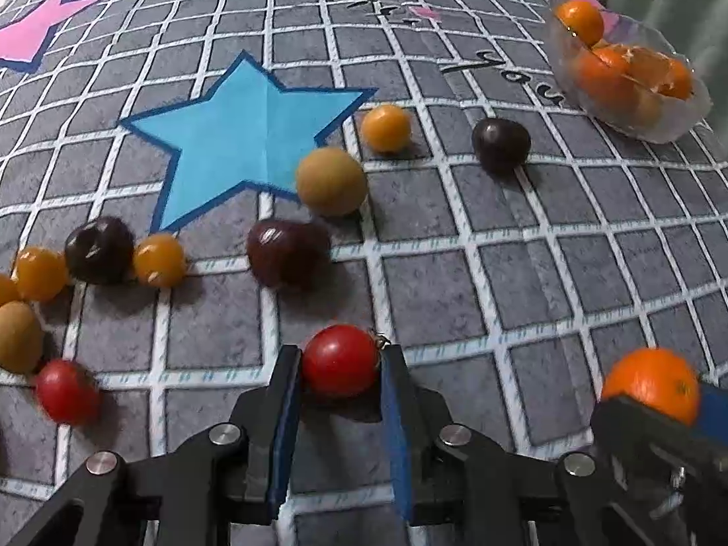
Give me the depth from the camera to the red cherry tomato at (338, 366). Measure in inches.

4.4 in

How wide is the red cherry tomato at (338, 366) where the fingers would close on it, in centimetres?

2.2 cm

